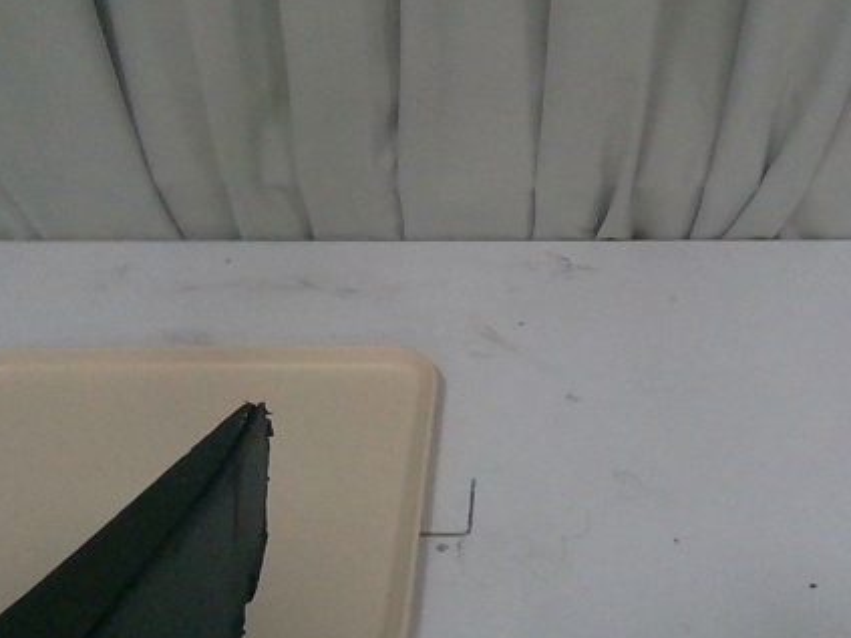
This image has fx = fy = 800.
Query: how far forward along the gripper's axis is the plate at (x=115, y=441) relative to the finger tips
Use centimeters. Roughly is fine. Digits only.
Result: 25
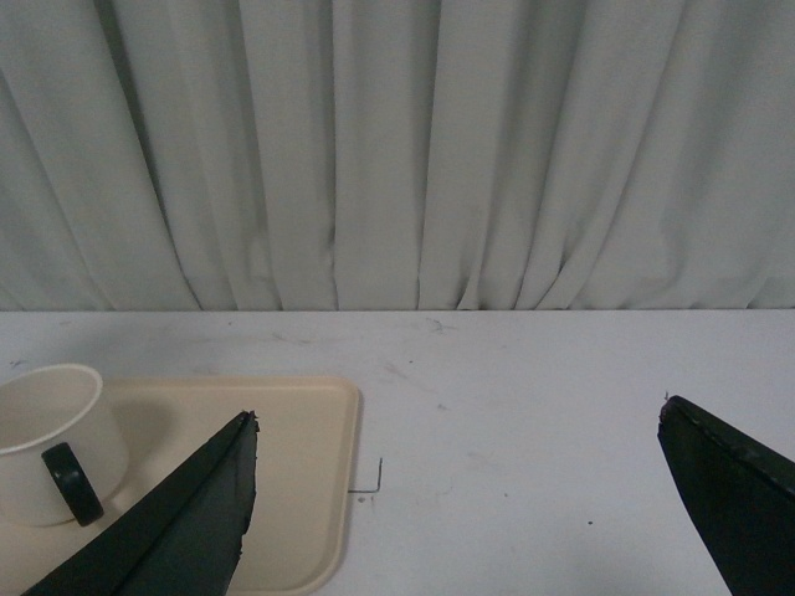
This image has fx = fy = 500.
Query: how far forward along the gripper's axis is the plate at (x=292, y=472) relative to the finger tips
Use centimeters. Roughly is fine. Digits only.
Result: 21
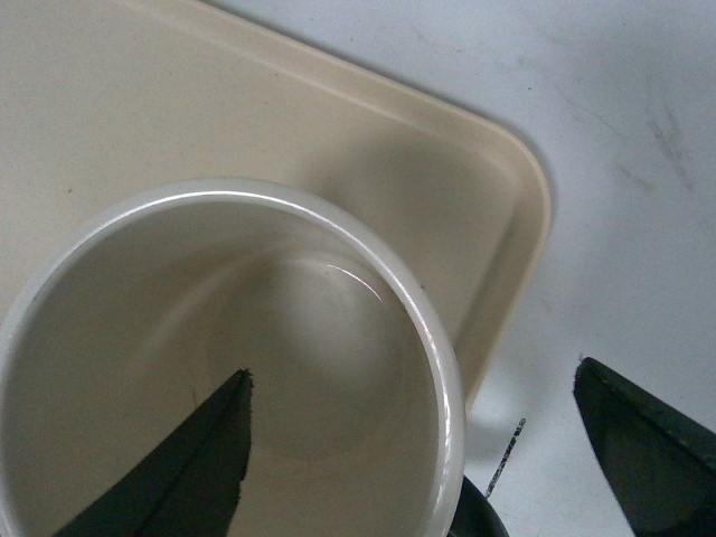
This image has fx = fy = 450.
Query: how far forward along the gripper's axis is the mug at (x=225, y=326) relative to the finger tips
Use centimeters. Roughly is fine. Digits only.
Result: 6
